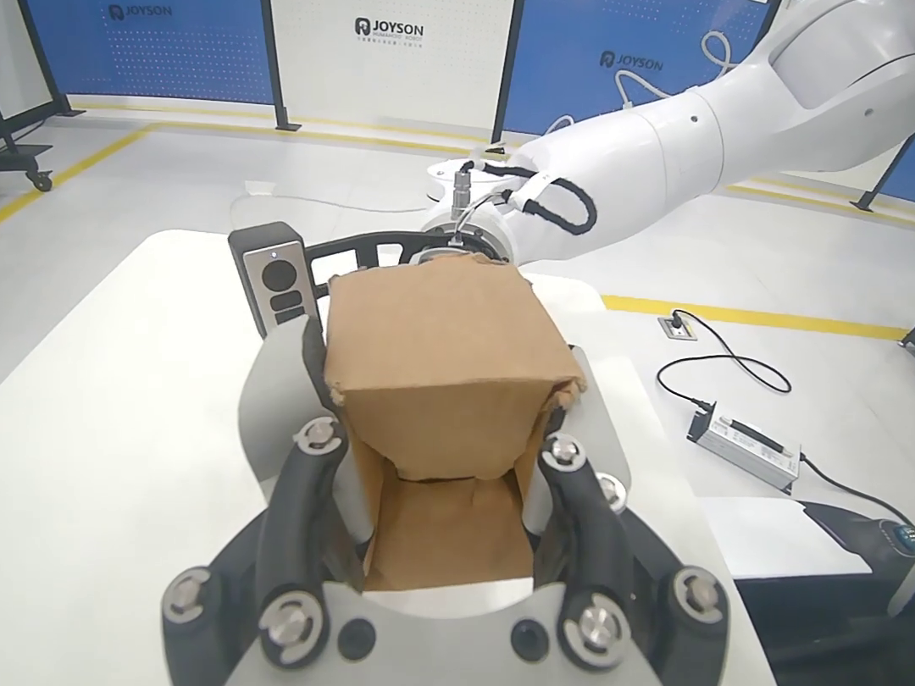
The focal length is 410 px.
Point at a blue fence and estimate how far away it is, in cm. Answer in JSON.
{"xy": [136, 10], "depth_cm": 215.2}
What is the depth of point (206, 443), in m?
0.311
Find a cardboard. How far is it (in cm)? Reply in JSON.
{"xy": [449, 367], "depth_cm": 10.6}
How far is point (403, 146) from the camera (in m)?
2.612
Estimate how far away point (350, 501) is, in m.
0.093
